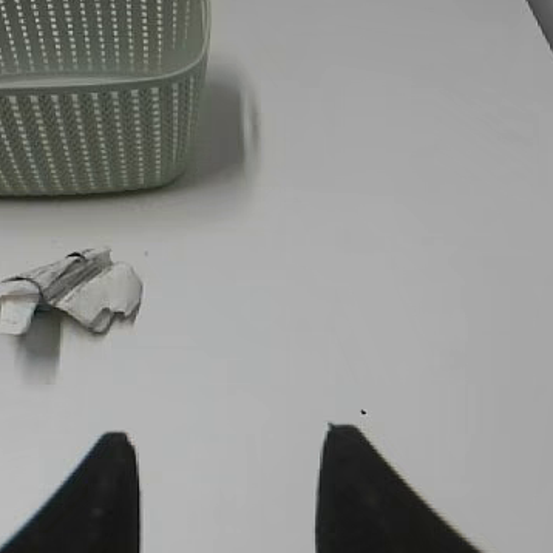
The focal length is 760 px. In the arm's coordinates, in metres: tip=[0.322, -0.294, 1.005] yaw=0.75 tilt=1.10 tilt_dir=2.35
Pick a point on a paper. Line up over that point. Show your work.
Paper: at (62, 291)
Where the gripper would land: below the image
Gap right in the image ≈ -0.100 m
Gap up in the image ≈ 0.226 m
Image right, in the arm's axes = (cos(yaw), sin(yaw)) = (cos(0.75), sin(0.75)) = (0.732, 0.682)
Image up, in the arm's axes = (-sin(yaw), cos(yaw)) = (-0.682, 0.732)
Move = gap right * image right + gap up * image up = -0.100 * (0.732, 0.682) + 0.226 * (-0.682, 0.732) = (-0.227, 0.097) m
Goal = tip + move = (0.322, -0.294) + (-0.227, 0.097) = (0.095, -0.197) m
Length of the move = sqrt((-0.227)^2 + 0.097^2) = 0.247 m
Lined up already (within 0.02 m)? 0.247 >= 0.02, so no
